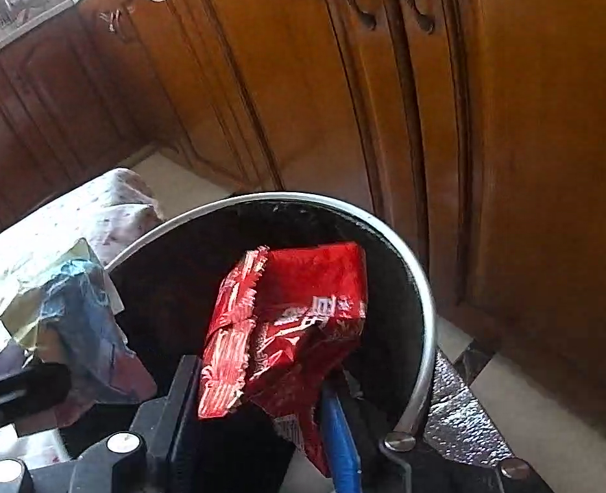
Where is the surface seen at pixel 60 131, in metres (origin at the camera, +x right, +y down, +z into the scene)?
(-0.942, -0.469, 1.319)

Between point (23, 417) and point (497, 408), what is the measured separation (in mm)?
668

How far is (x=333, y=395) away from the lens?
0.334ft

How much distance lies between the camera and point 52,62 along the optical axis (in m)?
1.18

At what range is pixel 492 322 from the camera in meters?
0.57

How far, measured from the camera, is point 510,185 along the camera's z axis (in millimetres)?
400

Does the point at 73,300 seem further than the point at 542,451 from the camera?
No

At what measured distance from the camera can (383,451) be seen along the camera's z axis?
7.8 cm

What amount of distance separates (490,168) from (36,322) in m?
0.44

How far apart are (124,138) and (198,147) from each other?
23.94 inches

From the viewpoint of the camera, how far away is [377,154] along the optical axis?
21.62 inches

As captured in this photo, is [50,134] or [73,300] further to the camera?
[50,134]

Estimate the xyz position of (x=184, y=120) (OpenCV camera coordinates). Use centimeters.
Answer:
(-33.0, -36.4, 106.8)

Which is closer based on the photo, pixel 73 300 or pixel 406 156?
pixel 73 300

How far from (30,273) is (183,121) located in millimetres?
860

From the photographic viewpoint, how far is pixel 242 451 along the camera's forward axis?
0.24 meters

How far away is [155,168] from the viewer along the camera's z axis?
1.48 m

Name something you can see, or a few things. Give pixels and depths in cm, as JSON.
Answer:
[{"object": "red wrapper", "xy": [285, 325], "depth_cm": 11.2}]
